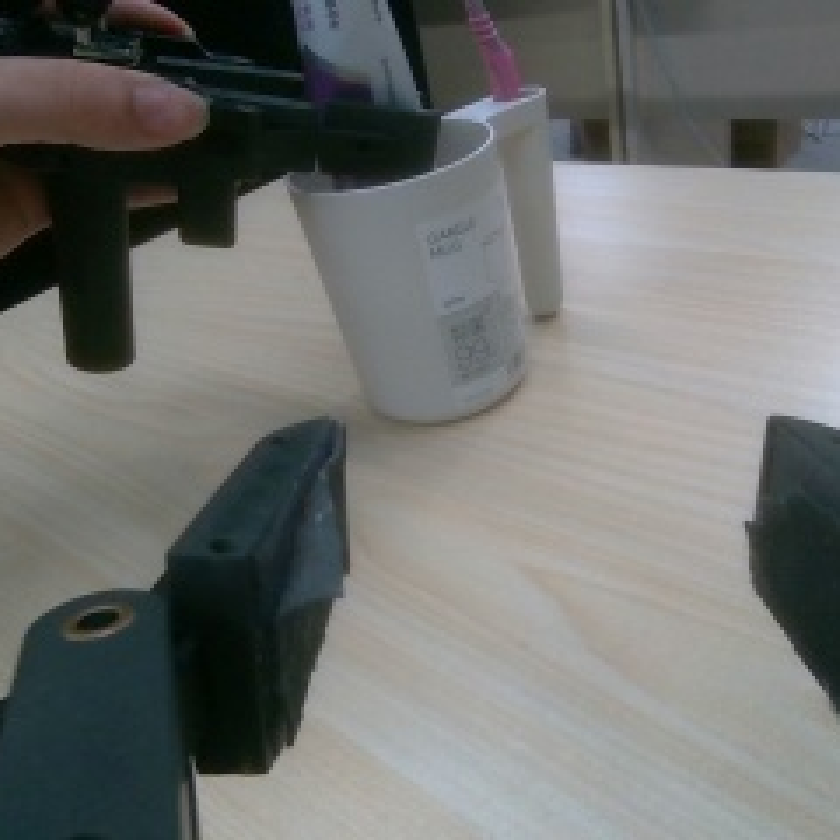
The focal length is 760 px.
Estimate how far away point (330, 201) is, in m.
0.244
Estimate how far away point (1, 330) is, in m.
0.459
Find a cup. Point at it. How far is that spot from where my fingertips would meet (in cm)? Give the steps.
Where the fingertips would meet: at (541, 464), depth ≈ 11.2 cm
Cup: at (414, 246), depth ≈ 25.0 cm
Ahead = object depth - fingertip depth = 25.0 - 11.2 = 13.8 cm
Right of the fingertips ≈ -3.1 cm
Down from the fingertips ≈ -6.3 cm
Distance = √(ahead² + right² + down²) = √(13.8² + (-3.1)² + (-6.3)²) = 15.5 cm
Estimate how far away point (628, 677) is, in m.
0.191
